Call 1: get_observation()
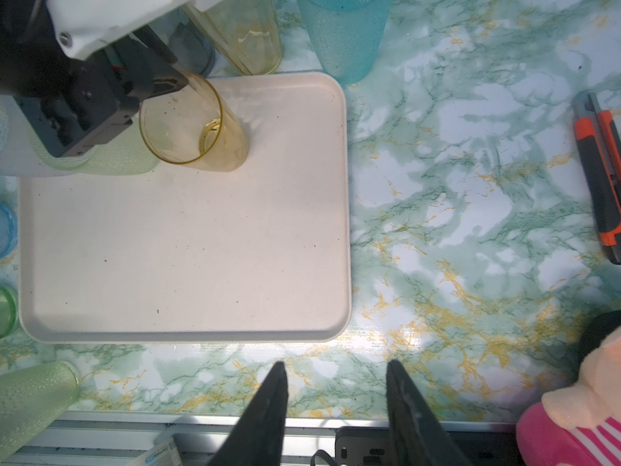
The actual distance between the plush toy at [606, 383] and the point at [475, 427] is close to 12.5 cm.
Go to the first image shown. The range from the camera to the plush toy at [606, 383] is 19.8 cm.
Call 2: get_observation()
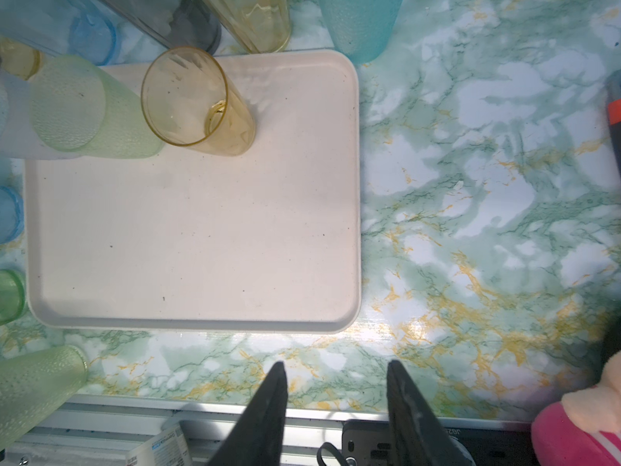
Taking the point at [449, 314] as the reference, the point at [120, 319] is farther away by 6.7 cm.
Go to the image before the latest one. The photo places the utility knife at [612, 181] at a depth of 22.9 cm.
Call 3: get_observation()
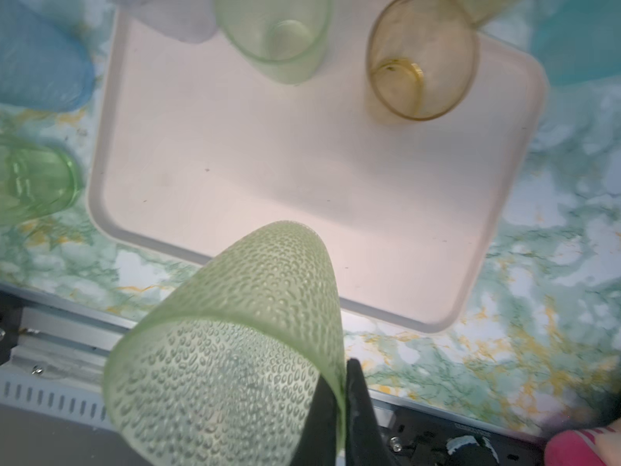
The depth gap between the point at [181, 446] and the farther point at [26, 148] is 13.3 cm.
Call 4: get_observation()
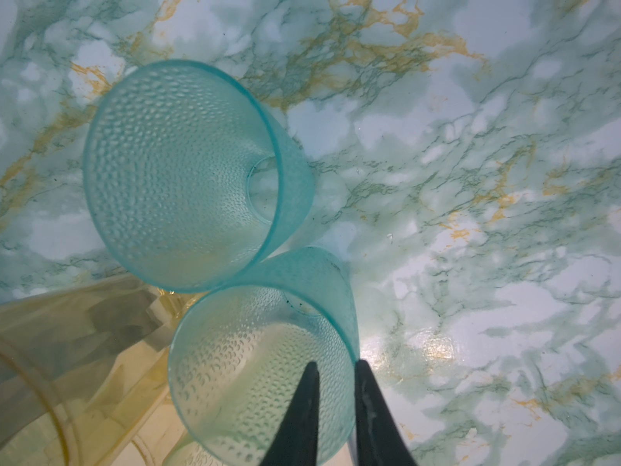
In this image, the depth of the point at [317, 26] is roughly 18.7 cm.
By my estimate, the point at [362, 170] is 19.6 cm from the camera.
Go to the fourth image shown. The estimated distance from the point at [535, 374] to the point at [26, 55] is 47.7 cm.
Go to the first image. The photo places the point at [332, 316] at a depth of 28.6 cm.
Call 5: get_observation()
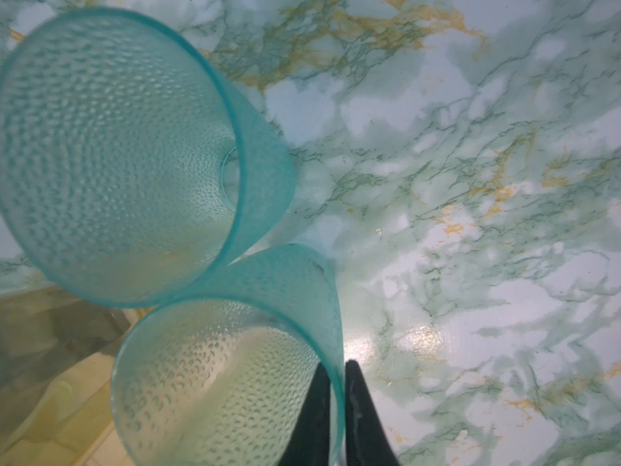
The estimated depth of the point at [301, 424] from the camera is 6.5 cm.
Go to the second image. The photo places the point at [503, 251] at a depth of 24.6 cm.
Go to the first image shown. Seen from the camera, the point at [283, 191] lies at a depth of 29.4 cm.
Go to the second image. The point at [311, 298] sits 28.1 cm from the camera.
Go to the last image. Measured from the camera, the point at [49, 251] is 8.5 cm away.
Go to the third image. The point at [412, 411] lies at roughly 29.8 cm from the camera.
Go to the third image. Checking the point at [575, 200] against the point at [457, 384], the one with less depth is the point at [575, 200].
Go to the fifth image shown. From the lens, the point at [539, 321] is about 17.8 cm away.
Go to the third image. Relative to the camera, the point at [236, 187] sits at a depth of 26.1 cm.
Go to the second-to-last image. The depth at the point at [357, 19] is 18.1 cm.
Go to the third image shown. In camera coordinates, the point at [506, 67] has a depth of 22.7 cm.
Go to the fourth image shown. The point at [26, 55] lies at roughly 23.6 cm from the camera.
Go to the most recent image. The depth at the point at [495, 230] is 17.2 cm.
